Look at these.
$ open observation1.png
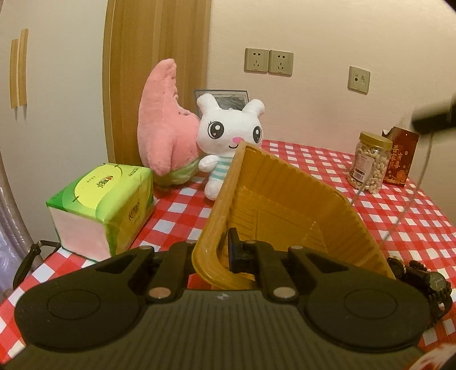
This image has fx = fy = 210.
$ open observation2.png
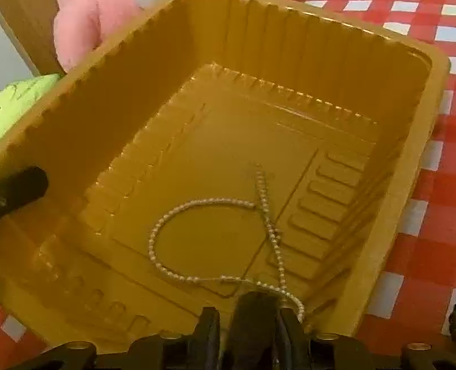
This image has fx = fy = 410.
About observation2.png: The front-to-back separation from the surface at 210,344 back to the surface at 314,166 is 18.5 centimeters.
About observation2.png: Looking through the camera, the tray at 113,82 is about 28.0 centimeters away.
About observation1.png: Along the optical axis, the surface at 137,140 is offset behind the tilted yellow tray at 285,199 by 5.1 centimeters.
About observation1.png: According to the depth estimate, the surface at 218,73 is 72.6 centimeters from the camera.
